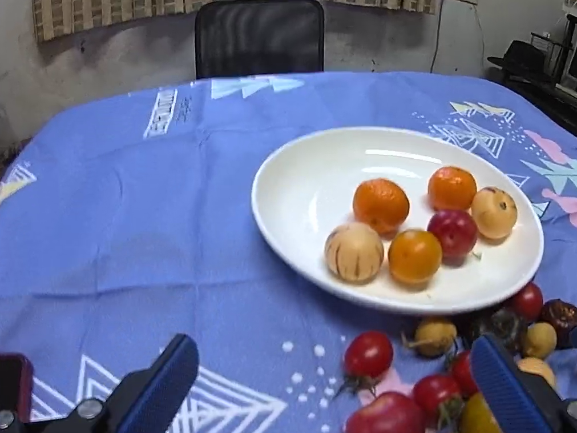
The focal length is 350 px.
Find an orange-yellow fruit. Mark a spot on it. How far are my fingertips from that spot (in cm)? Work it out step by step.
Where the fingertips would meet: pixel (332, 328), depth ~ 13.1 cm
Orange-yellow fruit: pixel (415, 256), depth ~ 23.1 cm
Ahead = object depth - fingertip depth = 23.1 - 13.1 = 10.0 cm
Right of the fingertips ~ 5.5 cm
Down from the fingertips ~ -2.2 cm
Total distance = sqrt(ahead**2 + right**2 + down**2) = sqrt(10.0**2 + 5.5**2 + (-2.2)**2) = 11.6 cm
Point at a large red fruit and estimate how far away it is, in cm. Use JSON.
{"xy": [385, 429], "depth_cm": 14.7}
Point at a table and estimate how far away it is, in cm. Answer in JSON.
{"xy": [105, 217], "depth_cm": 27.6}
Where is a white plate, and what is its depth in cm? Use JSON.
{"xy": [299, 195], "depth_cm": 31.9}
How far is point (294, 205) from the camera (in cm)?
30.7
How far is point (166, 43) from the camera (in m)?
1.052
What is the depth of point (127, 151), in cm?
37.1
